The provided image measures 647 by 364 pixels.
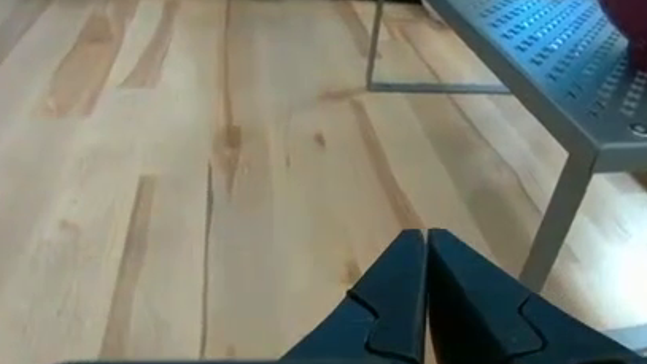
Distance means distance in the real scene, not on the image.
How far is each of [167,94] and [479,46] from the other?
28.8 cm

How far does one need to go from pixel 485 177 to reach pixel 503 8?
0.139 m

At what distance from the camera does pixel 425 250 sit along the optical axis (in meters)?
0.092

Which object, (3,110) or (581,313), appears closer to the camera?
(581,313)

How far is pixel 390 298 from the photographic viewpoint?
0.073 m

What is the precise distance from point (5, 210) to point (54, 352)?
0.379 ft

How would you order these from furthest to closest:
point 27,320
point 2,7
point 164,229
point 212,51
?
1. point 2,7
2. point 212,51
3. point 164,229
4. point 27,320

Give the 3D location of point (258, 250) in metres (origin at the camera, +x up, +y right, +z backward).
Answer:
(-0.040, -0.037, -0.311)

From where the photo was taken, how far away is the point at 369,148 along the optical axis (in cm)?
41.0

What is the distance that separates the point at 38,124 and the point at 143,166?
0.315 feet

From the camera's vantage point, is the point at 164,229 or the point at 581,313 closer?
the point at 581,313

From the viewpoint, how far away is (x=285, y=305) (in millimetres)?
279

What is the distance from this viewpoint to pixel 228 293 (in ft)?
0.933

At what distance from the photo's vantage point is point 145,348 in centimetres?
25.4

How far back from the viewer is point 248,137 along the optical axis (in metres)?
0.411

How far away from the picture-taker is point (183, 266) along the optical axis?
0.299 m

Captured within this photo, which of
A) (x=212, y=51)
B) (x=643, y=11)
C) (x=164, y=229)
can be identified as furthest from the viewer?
(x=212, y=51)

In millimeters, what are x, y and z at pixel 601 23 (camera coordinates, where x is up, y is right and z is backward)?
(97, 169, -295)

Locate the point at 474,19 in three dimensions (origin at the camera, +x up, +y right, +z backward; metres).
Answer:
(0.088, 0.082, -0.272)

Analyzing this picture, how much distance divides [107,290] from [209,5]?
1.487 feet

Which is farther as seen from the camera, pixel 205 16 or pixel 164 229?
pixel 205 16

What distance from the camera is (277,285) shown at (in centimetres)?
29.1

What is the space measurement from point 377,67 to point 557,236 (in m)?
0.367
